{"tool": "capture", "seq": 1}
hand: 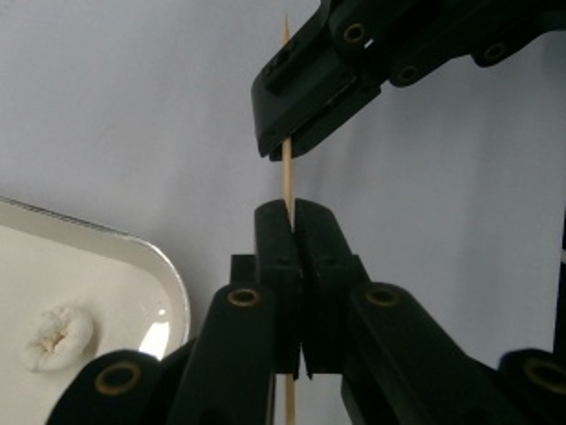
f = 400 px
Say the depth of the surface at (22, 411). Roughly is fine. 5 in
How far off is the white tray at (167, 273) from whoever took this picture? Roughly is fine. 5 in
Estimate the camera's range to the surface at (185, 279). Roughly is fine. 6 in
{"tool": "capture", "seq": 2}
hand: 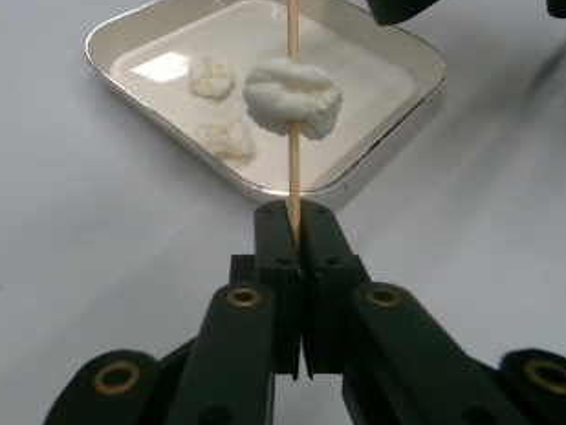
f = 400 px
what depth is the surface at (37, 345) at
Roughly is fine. 5 in
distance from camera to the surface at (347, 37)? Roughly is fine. 10 in
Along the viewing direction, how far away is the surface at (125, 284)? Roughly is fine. 6 in
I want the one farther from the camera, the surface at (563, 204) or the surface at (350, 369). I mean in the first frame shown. the surface at (563, 204)
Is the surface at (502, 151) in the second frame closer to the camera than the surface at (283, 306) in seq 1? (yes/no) no
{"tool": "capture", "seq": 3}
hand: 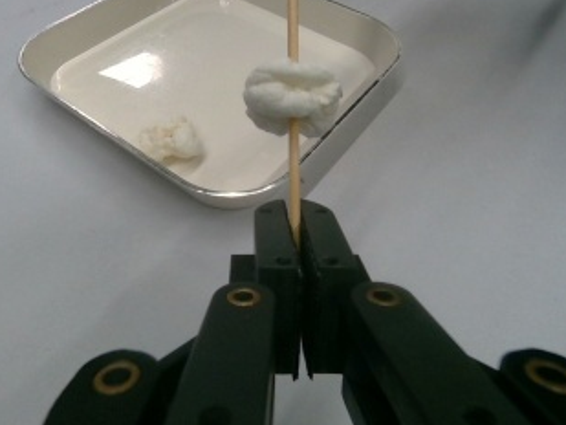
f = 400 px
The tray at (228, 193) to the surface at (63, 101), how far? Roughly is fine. 3 in
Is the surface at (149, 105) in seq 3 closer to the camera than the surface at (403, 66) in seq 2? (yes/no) yes
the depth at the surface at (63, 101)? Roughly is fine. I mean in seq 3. 6 in
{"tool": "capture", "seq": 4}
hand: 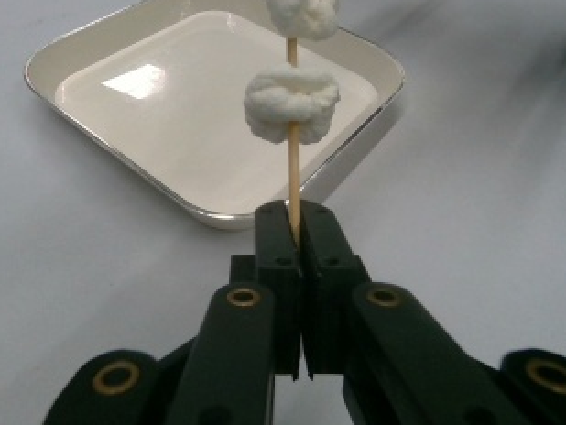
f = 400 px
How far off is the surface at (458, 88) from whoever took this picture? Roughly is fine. 10 in
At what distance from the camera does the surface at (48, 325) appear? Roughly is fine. 5 in
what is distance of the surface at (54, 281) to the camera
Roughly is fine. 5 in
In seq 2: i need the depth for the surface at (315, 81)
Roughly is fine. 4 in
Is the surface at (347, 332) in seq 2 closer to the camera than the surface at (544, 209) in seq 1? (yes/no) yes
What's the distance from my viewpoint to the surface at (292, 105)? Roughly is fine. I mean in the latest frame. 4 in
